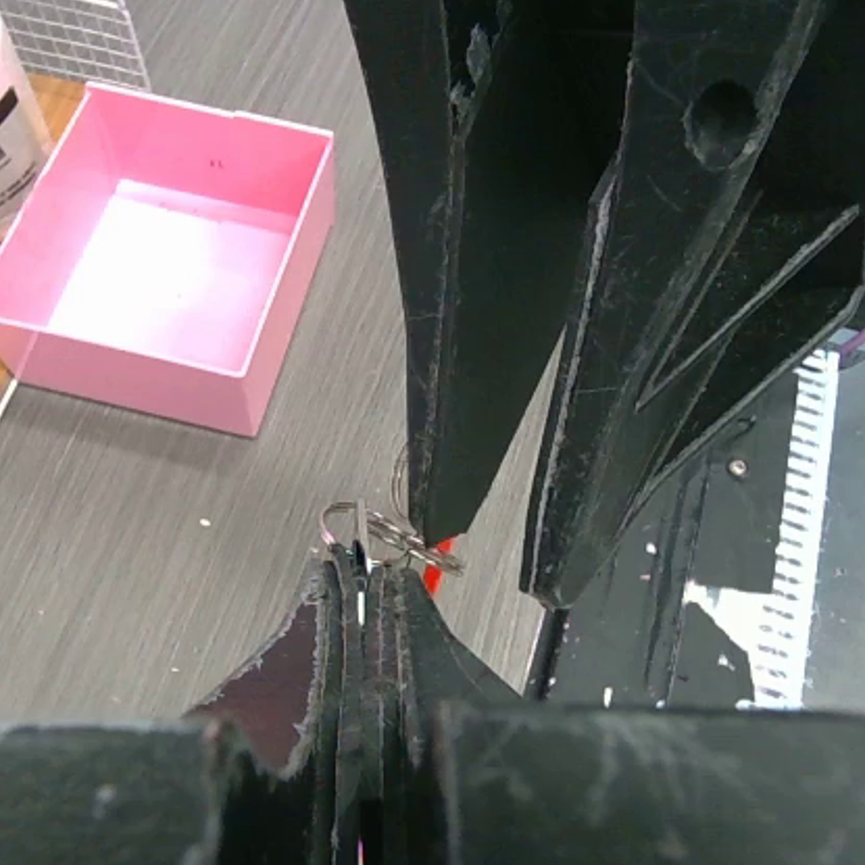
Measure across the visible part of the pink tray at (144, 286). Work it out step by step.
Real span ≈ 17.8 cm
Edge pixels: (116, 402), (188, 104)
Span in pixels = √((188 − 116)² + (402 − 104)²) = 307 px
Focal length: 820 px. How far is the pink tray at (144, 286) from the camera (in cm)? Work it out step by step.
Depth = focal length × real span ÷ span in pixels = 820 × 17.8 ÷ 307 = 47.5 cm
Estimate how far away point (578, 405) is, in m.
0.123
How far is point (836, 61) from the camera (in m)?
0.107
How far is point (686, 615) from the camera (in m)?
0.436
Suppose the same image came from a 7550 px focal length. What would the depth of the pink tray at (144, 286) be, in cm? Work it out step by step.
Depth = focal length × real span ÷ span in pixels = 7550 × 17.8 ÷ 307 = 437.8 cm
